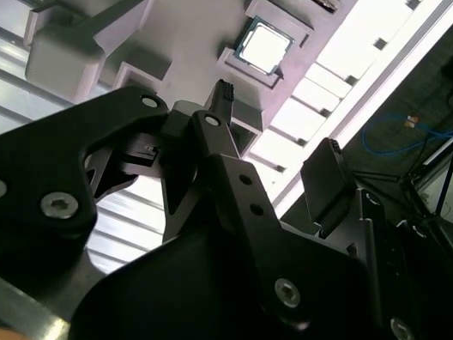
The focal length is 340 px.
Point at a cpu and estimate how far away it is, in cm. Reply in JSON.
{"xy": [263, 43], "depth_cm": 27.7}
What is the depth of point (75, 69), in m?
0.157
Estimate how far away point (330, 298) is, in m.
0.075
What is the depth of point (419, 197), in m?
1.217
